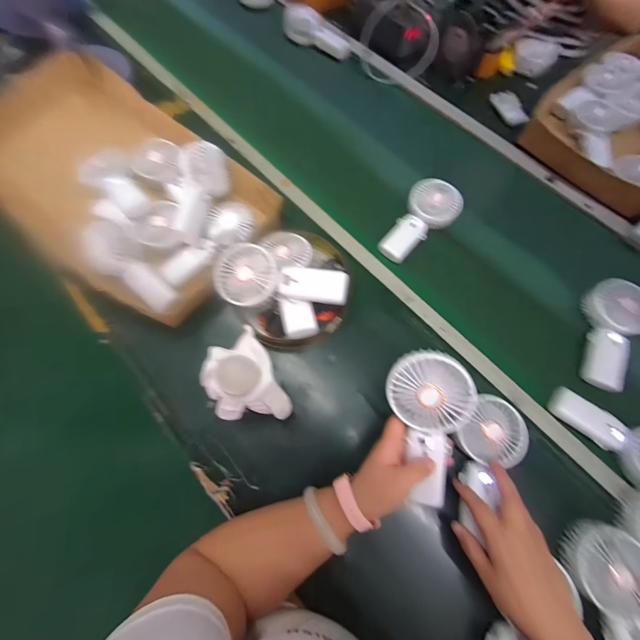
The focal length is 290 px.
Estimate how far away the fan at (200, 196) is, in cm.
50.6
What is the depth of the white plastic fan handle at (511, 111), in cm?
67.9
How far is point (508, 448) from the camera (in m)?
0.367
